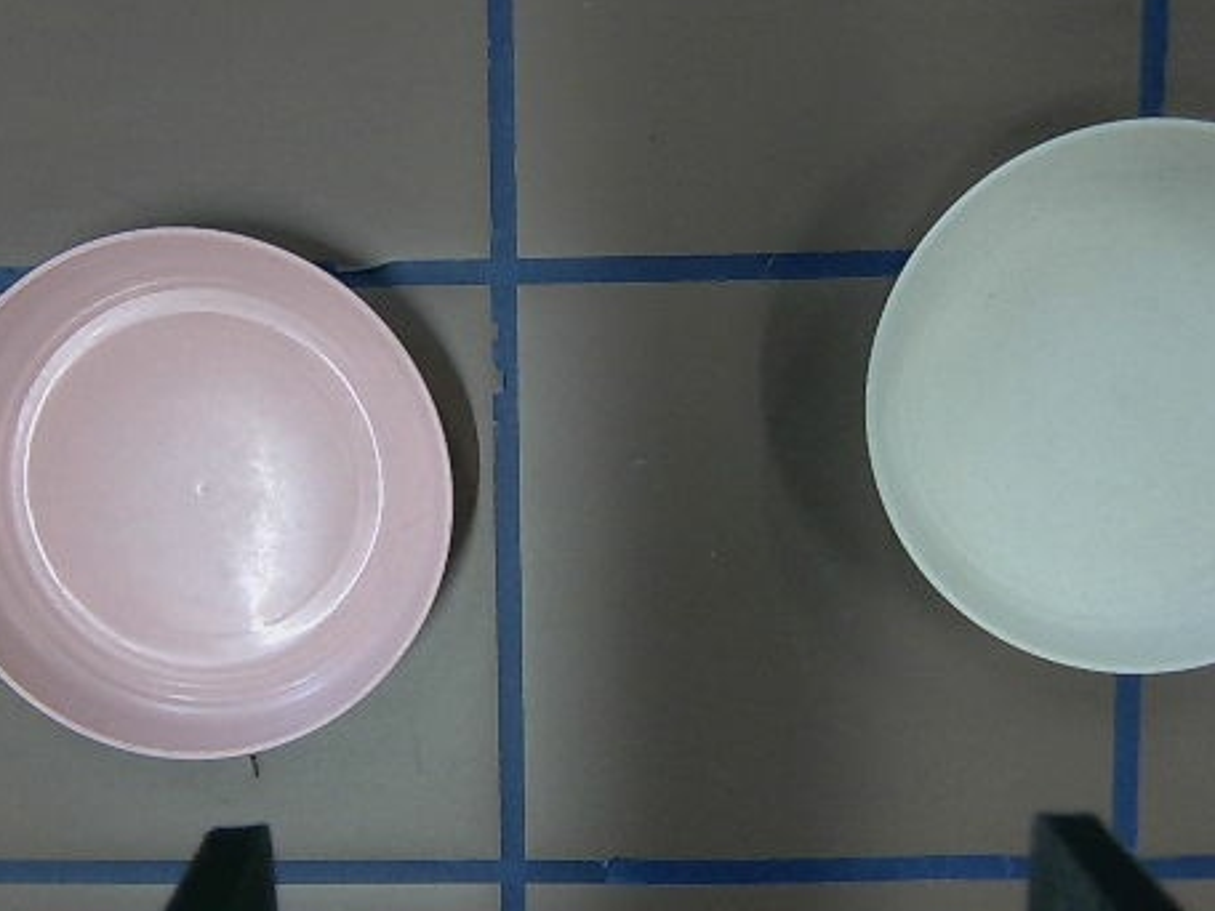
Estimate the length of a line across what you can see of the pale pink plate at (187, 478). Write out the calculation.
True size ≈ 20.3 cm
Edge pixels: (2, 676), (370, 309)
Apparent size = sqrt((370 - 2)^2 + (676 - 309)^2) = 520 px
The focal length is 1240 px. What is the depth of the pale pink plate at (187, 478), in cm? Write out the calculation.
Distance from the camera = focal length * true size / apparent size = 1240 * 20.3 / 520 = 48.4 cm
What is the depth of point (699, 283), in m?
0.47
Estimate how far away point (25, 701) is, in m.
0.50
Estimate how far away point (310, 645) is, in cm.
48.8
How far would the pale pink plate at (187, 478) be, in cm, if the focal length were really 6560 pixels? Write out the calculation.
Distance from the camera = focal length * true size / apparent size = 6560 * 20.3 / 520 = 256.1 cm
